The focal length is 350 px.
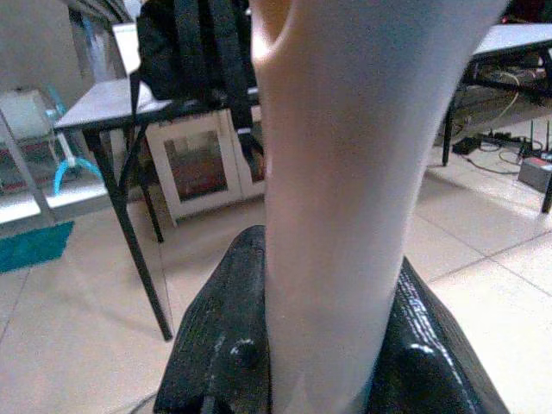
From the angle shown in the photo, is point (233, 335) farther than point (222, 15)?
No

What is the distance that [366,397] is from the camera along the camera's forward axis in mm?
62

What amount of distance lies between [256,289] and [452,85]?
44 mm

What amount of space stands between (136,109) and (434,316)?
28.93 inches

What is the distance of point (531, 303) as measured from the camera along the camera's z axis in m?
0.961

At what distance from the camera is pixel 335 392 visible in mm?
60

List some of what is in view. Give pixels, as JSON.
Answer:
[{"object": "broom handle", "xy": [335, 172]}]

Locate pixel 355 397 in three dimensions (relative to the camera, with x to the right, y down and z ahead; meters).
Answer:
(0.013, 0.034, 0.061)

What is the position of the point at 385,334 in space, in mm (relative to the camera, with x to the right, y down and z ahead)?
(18, 22, 59)

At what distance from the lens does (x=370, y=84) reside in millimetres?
44

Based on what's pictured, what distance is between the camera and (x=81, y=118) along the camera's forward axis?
0.688m

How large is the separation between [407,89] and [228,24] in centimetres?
65.3

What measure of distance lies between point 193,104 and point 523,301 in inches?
39.52

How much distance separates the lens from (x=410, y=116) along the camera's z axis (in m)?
0.047

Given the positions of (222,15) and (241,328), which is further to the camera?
(222,15)

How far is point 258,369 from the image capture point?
0.054 metres

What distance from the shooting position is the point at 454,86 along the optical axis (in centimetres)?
5.1
